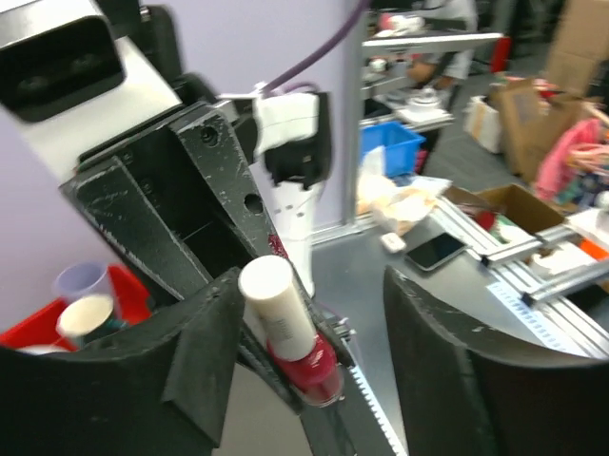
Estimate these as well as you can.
Query: What is the depth value of the cap at pixel column 278, row 306? Give it in m.
Result: 0.11
Query: what depth is the spot at column 518, row 94 at
Give it in m.
Result: 2.53
Query: Distance from camera to the spot at column 233, row 226: does it exceed 0.2 m? (Y/N)
Result: N
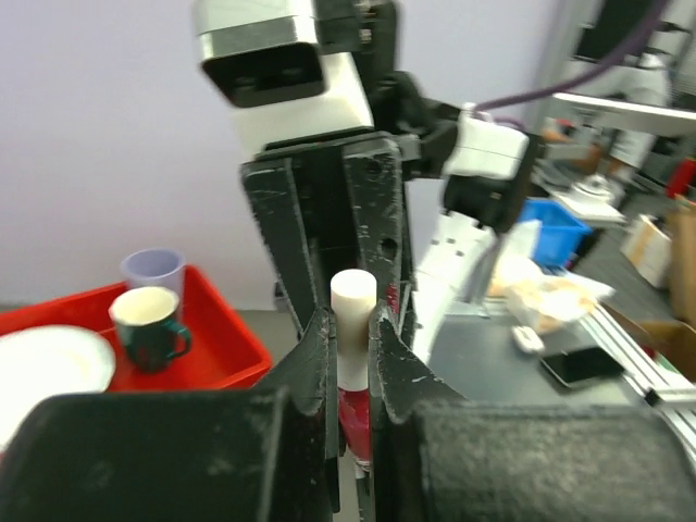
Query: What is the depth value of the dark green mug at pixel column 147, row 321? Give it in m.
Result: 0.58
Query: what depth is the spot at column 299, row 69 at
Give it in m.
Result: 0.15
Query: Distance from camera to the spot at column 330, row 321: does it exceed 0.073 m? (Y/N)
Result: Y
